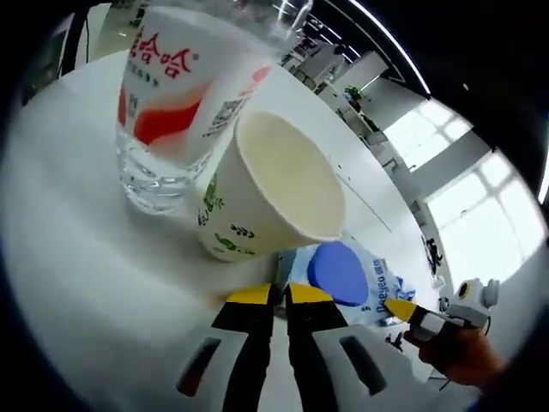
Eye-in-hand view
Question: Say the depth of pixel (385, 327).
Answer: Around 21.0 centimetres.

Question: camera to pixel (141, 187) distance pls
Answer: Roughly 7.5 centimetres.

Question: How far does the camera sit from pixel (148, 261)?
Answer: I'd estimate 8.5 centimetres.

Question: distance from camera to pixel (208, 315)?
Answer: 9.2 centimetres, roughly.

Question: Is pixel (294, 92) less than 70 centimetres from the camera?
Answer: yep

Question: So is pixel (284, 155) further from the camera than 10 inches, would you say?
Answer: nope

